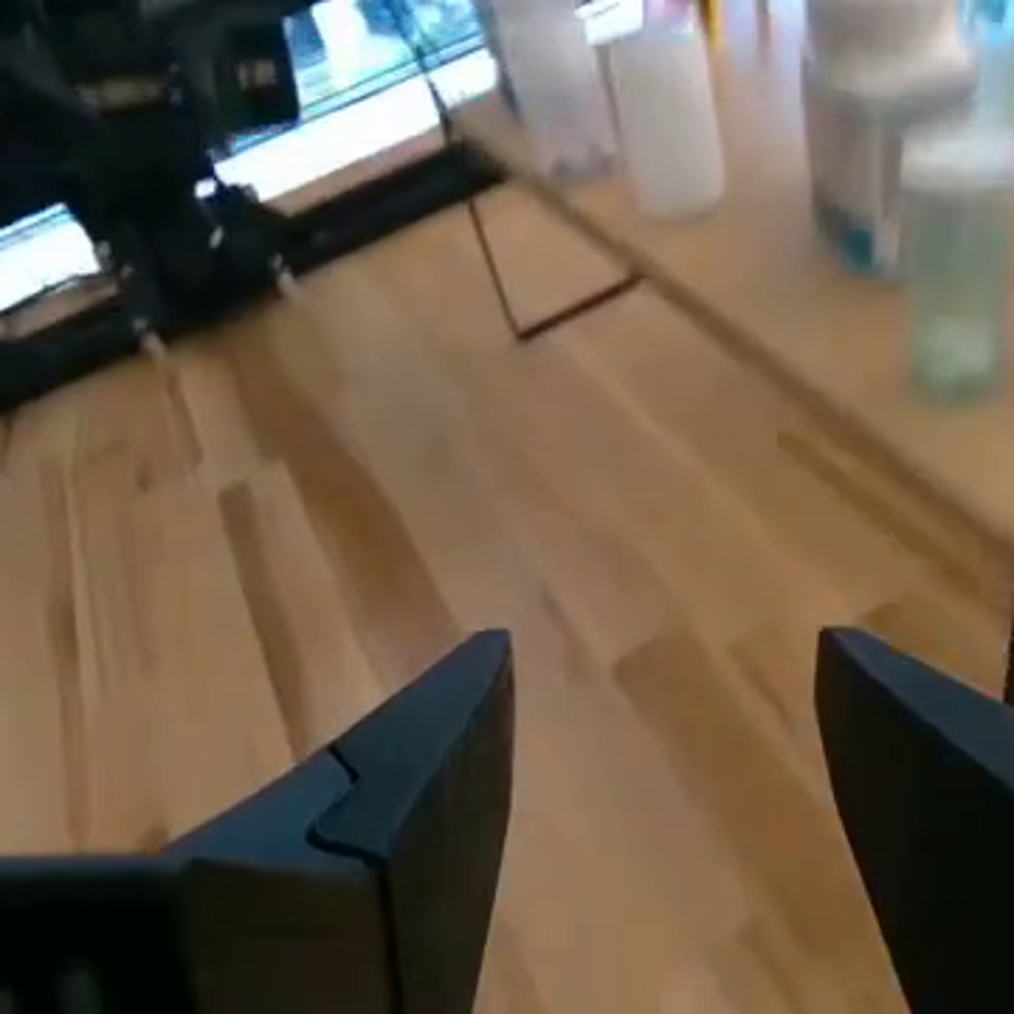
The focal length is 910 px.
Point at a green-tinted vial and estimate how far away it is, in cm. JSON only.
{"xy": [959, 167], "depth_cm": 19.3}
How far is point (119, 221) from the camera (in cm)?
63.3
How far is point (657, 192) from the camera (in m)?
0.323
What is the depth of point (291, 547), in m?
0.479
